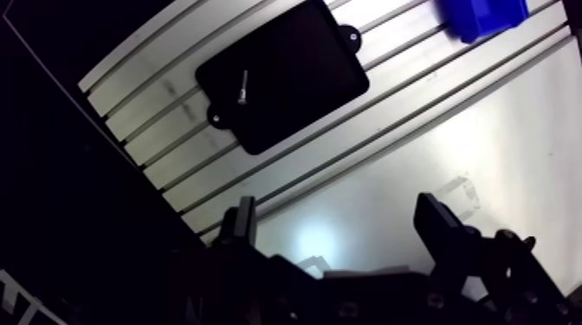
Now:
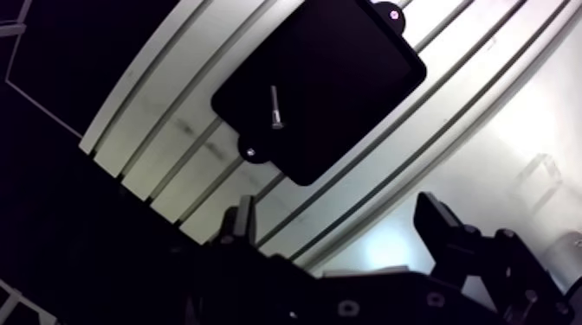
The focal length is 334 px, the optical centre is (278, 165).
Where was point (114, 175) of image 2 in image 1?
[101, 115]
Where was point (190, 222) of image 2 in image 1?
[153, 168]
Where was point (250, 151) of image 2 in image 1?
[216, 118]
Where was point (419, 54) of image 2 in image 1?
[366, 72]
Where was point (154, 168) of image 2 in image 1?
[136, 116]
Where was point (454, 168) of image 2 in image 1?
[379, 169]
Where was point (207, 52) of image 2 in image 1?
[202, 32]
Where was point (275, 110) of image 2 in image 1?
[243, 89]
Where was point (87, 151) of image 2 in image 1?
[84, 90]
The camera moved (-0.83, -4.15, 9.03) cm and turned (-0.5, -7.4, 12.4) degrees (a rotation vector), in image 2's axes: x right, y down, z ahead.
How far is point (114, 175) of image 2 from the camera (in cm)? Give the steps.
Same point in image 1: (101, 115)
Lens distortion: too large to triangulate
Depth by eye ≈ 40.3 cm
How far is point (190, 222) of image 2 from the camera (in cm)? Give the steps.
Same point in image 1: (153, 168)
Lens distortion: too large to triangulate
Depth by eye ≈ 43.0 cm
